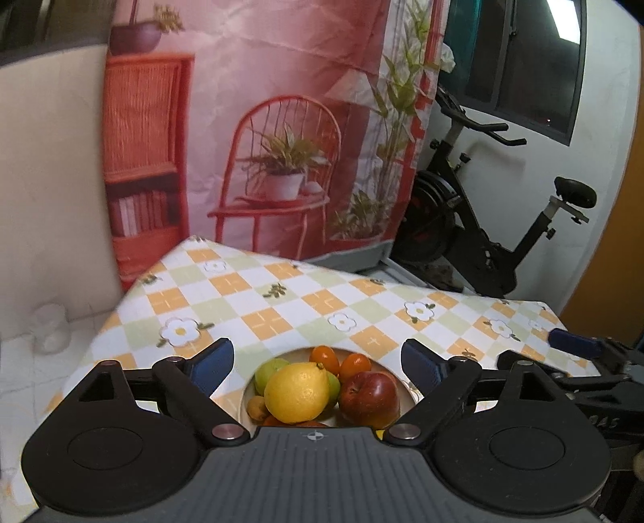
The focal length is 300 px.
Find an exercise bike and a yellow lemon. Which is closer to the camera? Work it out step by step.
Exercise bike: at (477, 258), depth ≈ 123.8 cm
Yellow lemon: at (297, 392), depth ≈ 23.9 cm
Comparison: 23.9 < 123.8
Closer to the camera: yellow lemon
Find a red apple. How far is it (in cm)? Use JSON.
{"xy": [369, 398], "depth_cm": 25.4}
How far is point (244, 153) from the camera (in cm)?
76.2
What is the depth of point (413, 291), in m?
0.56
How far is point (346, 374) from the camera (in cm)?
32.5
